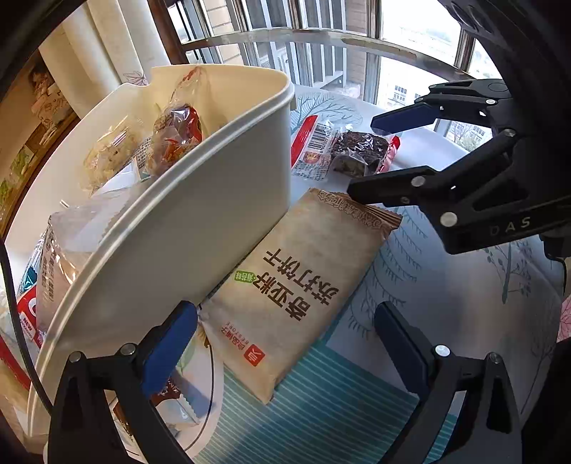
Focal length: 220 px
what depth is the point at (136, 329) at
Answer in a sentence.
The point at (136, 329) appears at a camera distance of 81 millimetres.
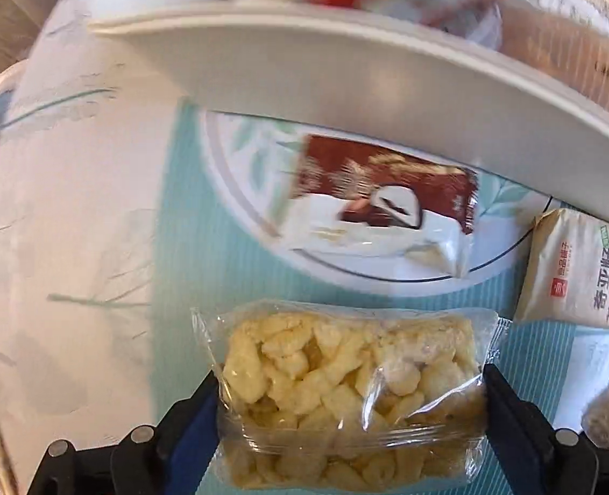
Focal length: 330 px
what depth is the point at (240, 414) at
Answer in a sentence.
The point at (240, 414) appears at a camera distance of 82 millimetres.
